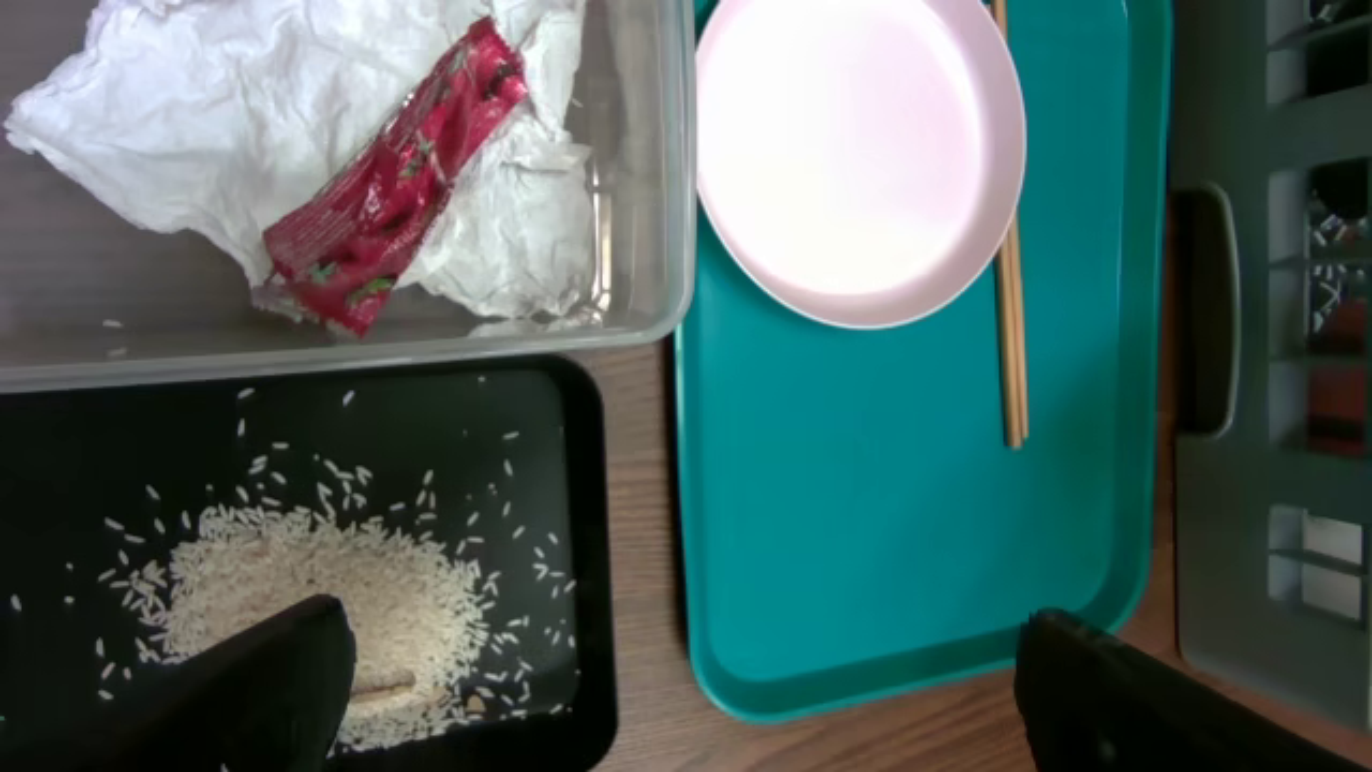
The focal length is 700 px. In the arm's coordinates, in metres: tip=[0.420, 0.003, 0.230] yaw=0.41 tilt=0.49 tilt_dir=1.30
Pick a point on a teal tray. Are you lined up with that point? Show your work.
Teal tray: at (884, 537)
Spot straight below the gripper: (521, 421)
Gap right in the image ≈ 0.196 m
Gap up in the image ≈ -0.071 m
Image right, in the arm's axes = (cos(yaw), sin(yaw)) = (cos(0.41), sin(0.41)) = (0.917, 0.399)
Image up, in the arm's axes = (-sin(yaw), cos(yaw)) = (-0.399, 0.917)
Move = gap right * image right + gap up * image up = 0.196 * (0.917, 0.399) + (-0.071) * (-0.399, 0.917) = (0.208, 0.013) m
New position = tip + move = (0.420, 0.003) + (0.208, 0.013) = (0.628, 0.016) m
Distance to move = sqrt(0.208^2 + 0.013^2) = 0.208 m
Lined up (within 0.02 m)? 0.208 >= 0.02, so no
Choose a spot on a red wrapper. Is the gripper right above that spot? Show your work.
Red wrapper: at (346, 243)
Spot straight below the gripper: (521, 421)
Gap right in the image ≈ -0.063 m
Gap up in the image ≈ 0.071 m
Image right, in the arm's axes = (cos(yaw), sin(yaw)) = (cos(0.41), sin(0.41)) = (0.917, 0.399)
Image up, in the arm's axes = (-sin(yaw), cos(yaw)) = (-0.399, 0.917)
Move = gap right * image right + gap up * image up = -0.063 * (0.917, 0.399) + 0.071 * (-0.399, 0.917) = (-0.086, 0.040) m
New position = tip + move = (0.420, 0.003) + (-0.086, 0.040) = (0.334, 0.043) m
Distance to move = sqrt((-0.086)^2 + 0.040^2) = 0.095 m
Lined up (within 0.02 m)? 0.095 >= 0.02, so no
